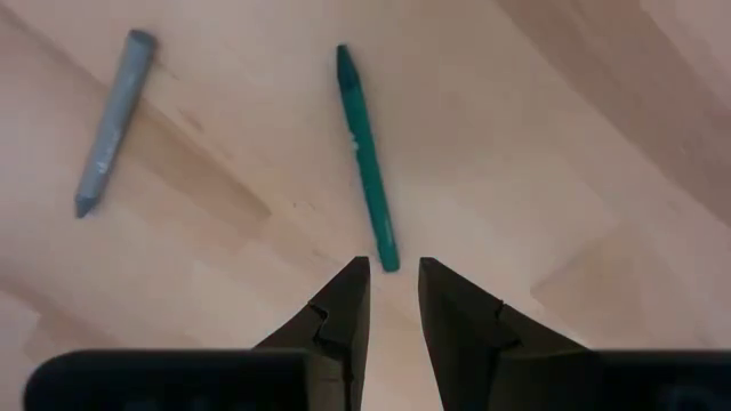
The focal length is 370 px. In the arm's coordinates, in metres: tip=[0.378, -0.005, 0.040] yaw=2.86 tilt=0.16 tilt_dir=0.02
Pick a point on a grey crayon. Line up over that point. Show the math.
Grey crayon: at (109, 119)
Where the gripper would land: (405, 212)
Gap right in the picture ≈ -0.116 m
Gap up in the picture ≈ 0.035 m
Picture right, in the arm's axes = (cos(yaw), sin(yaw)) = (cos(2.86), sin(2.86)) = (-0.961, 0.278)
Picture up, in the arm's axes = (-sin(yaw), cos(yaw)) = (-0.278, -0.961)
Move = gap right × picture right + gap up × picture up = -0.116 × (-0.961, 0.278) + 0.035 × (-0.278, -0.961) = (0.102, -0.066) m
Target = tip + move = (0.378, -0.005) + (0.102, -0.066) = (0.480, -0.071) m
Length of the move = √(0.102² + (-0.066)²) = 0.121 m
Lined up already (within 0.02 m)? 0.121 ≥ 0.02, so no
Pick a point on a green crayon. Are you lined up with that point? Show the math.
Green crayon: at (366, 154)
Where the gripper would land: (405, 212)
Gap right in the picture ≈ -0.015 m
Gap up in the picture ≈ 0.025 m
Picture right, in the arm's axes = (cos(yaw), sin(yaw)) = (cos(2.86), sin(2.86)) = (-0.961, 0.278)
Picture up, in the arm's axes = (-sin(yaw), cos(yaw)) = (-0.278, -0.961)
Move = gap right × picture right + gap up × picture up = -0.015 × (-0.961, 0.278) + 0.025 × (-0.278, -0.961) = (0.007, -0.028) m
Target = tip + move = (0.378, -0.005) + (0.007, -0.028) = (0.385, -0.033) m
Length of the move = √(0.007² + (-0.028)²) = 0.029 m
Lined up (within 0.02 m)? 0.029 ≥ 0.02, so no
